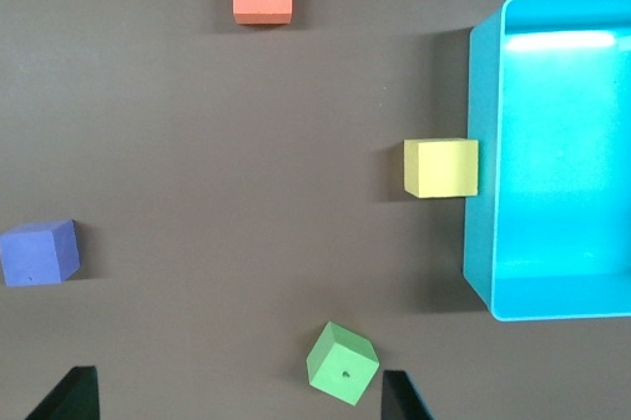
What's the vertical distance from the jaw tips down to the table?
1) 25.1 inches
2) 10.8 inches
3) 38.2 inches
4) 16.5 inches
4) 16.5 inches
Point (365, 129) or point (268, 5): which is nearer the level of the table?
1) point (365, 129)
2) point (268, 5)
1) point (365, 129)
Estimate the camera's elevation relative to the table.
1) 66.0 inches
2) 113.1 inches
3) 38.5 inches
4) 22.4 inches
4) 22.4 inches
